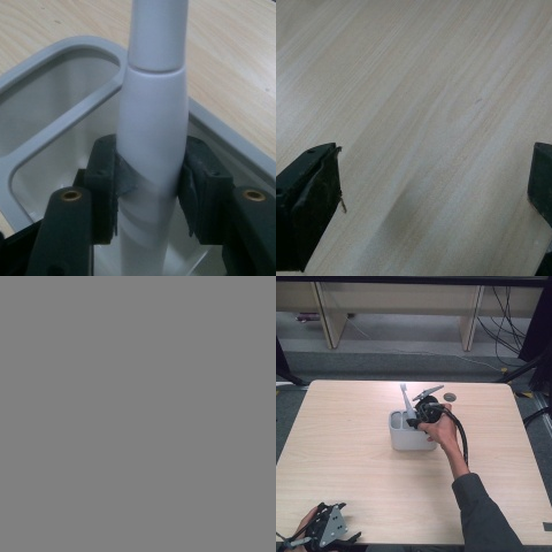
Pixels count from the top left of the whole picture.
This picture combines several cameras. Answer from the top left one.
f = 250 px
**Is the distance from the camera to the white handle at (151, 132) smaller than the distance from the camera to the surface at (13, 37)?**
yes

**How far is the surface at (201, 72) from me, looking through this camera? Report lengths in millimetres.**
252 millimetres

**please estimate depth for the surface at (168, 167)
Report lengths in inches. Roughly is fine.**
3 inches

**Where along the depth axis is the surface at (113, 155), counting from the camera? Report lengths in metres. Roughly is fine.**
0.08 metres

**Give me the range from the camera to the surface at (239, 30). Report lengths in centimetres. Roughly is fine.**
28 centimetres

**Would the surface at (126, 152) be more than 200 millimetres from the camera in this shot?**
no

